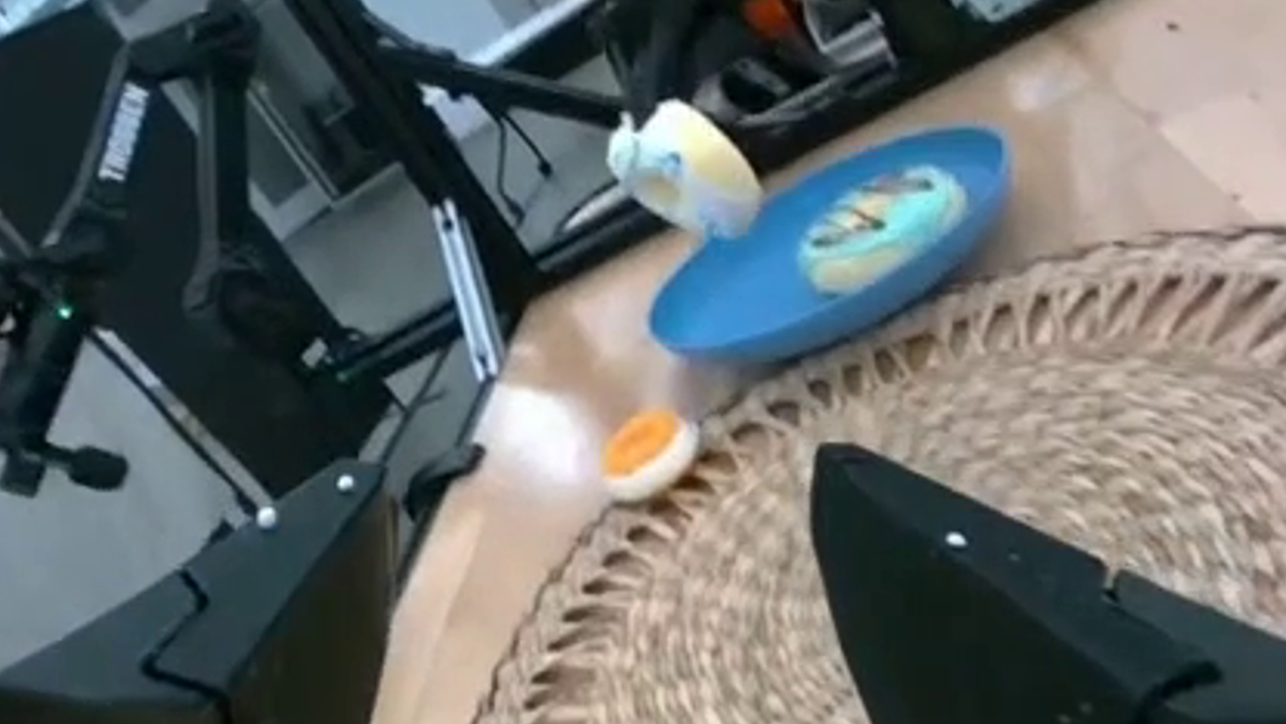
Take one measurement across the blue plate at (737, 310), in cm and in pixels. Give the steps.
Actual size ≈ 18.4 cm
Edges: (662, 345), (1009, 161)
Apparent size = √((1009 − 662)² + (345 − 161)²) = 393 px
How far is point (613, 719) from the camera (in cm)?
34.5
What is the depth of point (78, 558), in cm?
238.1
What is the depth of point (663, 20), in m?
0.499
